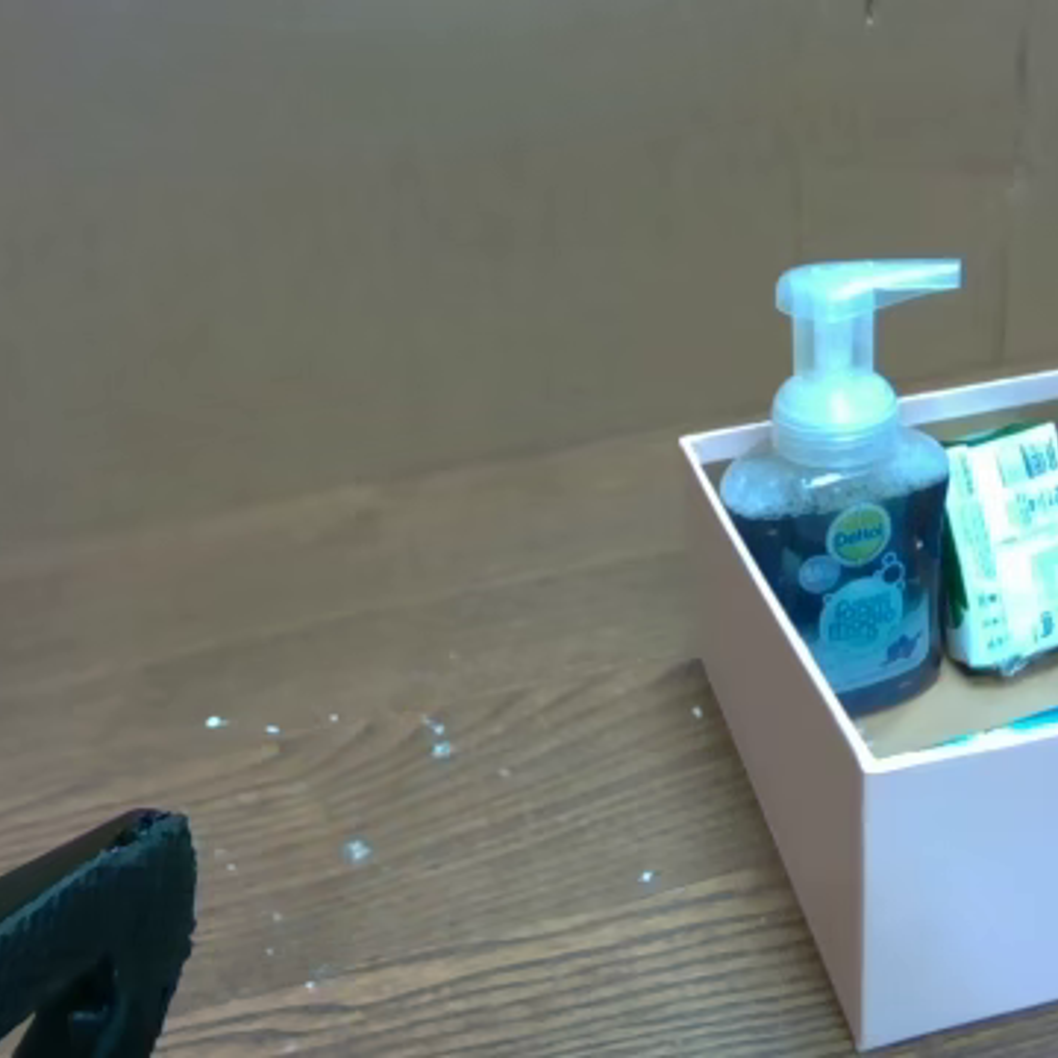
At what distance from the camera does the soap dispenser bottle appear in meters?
about 0.316 m
